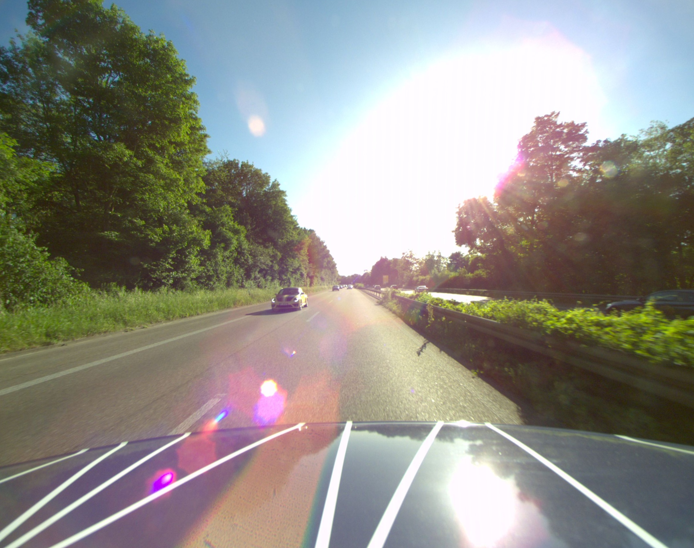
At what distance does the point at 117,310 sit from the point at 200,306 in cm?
459

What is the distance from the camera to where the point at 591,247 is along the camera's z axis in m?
19.8

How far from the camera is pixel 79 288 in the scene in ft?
40.3

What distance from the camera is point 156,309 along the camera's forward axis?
12.6 m

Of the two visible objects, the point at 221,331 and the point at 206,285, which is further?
the point at 206,285

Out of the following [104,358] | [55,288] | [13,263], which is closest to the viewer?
[104,358]

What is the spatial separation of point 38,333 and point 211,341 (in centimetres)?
471

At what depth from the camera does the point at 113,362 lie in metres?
6.38

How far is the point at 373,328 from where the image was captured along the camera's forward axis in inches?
392

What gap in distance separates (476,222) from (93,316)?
34216mm

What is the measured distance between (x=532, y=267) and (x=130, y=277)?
35.2m

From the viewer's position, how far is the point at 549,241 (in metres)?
25.3

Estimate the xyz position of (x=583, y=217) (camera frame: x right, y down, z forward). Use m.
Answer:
(17.91, -4.28, 20.47)

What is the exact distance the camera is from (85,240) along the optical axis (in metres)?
17.4

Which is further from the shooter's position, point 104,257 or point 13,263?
point 104,257

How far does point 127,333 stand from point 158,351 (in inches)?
171

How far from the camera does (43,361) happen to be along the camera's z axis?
21.6 feet

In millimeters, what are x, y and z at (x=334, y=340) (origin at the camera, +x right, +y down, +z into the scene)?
(-375, 2022, 8037)

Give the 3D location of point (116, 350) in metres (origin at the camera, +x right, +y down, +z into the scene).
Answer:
(-6.50, 2.18, 7.57)

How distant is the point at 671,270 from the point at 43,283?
108 ft

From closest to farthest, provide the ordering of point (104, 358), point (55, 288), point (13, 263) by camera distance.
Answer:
point (104, 358) → point (13, 263) → point (55, 288)

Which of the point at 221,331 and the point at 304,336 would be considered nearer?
the point at 304,336

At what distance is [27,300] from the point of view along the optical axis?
10.4 m
